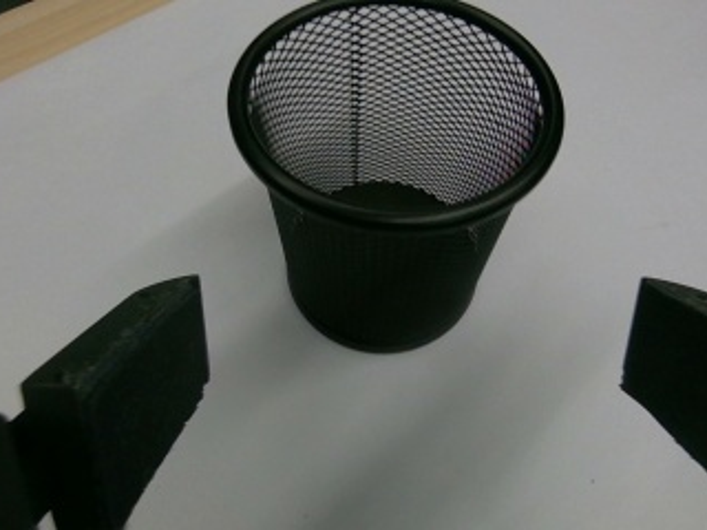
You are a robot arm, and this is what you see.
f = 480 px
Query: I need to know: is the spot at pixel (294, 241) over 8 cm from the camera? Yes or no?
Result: yes
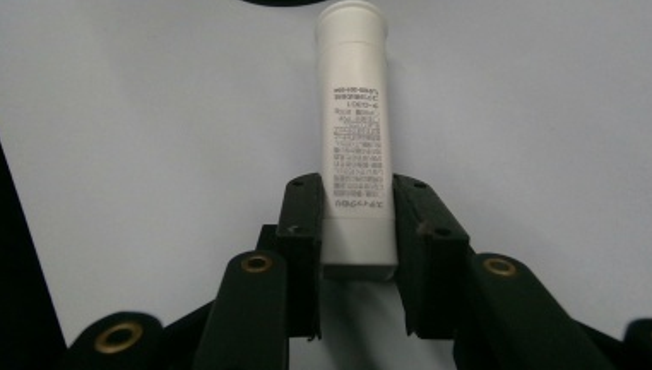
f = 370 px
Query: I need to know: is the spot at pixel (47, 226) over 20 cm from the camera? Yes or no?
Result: no
